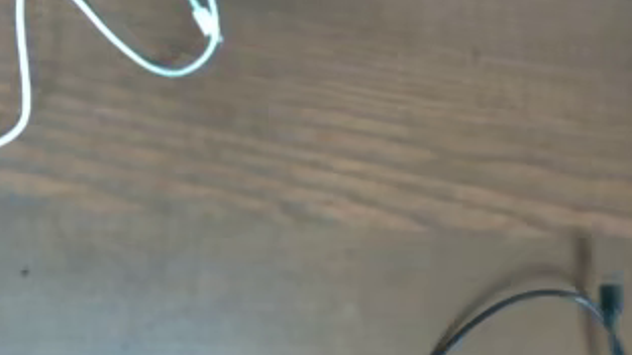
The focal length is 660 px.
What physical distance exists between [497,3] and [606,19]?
0.098m

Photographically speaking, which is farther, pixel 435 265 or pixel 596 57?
pixel 596 57

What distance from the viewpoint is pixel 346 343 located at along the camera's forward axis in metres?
0.418

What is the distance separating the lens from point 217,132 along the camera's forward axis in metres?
0.409

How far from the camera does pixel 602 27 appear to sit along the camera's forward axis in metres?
0.507

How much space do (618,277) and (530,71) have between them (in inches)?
6.68

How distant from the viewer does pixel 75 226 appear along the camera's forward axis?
379 mm

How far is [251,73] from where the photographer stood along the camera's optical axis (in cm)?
42.0

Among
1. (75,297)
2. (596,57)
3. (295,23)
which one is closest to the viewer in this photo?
(75,297)

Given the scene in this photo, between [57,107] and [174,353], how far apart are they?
0.158 metres

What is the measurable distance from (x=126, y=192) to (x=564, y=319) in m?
0.317

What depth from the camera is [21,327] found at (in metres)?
0.364

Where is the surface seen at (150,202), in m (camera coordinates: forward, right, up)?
(0.393, -0.098, -0.015)

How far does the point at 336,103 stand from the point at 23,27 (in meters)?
0.191

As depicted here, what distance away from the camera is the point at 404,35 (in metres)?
0.455

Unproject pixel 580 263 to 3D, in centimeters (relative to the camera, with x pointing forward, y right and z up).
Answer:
(47.6, 19.6, -6.4)

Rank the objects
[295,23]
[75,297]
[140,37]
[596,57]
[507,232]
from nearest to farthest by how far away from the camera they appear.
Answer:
1. [75,297]
2. [140,37]
3. [295,23]
4. [507,232]
5. [596,57]

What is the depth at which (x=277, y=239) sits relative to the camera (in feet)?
1.354

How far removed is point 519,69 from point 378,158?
5.22 inches

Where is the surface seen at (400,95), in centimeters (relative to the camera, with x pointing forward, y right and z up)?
(44.9, 5.8, 5.5)

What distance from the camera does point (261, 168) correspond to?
415mm

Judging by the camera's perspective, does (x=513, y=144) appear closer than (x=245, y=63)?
No

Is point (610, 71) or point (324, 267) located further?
point (610, 71)
